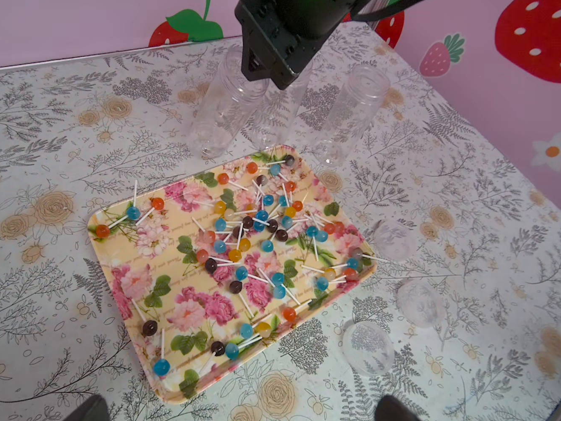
**Question:** Grasp planning: width of the tray?
1: 171 mm
2: 291 mm
3: 100 mm
**Answer:** 2

**Question:** Taking depth into account, what's the distance between the candies at (244, 246) and the tray at (174, 397)?
1: 160 mm
2: 103 mm
**Answer:** 1

